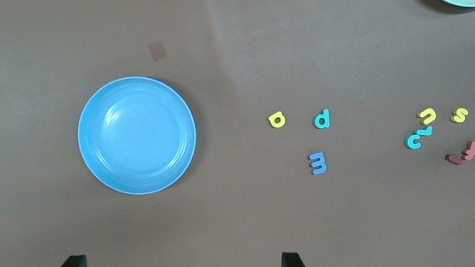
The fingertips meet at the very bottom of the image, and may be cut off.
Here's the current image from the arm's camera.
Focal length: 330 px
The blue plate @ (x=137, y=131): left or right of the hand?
Left
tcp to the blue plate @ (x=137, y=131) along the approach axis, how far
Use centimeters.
40 centimeters
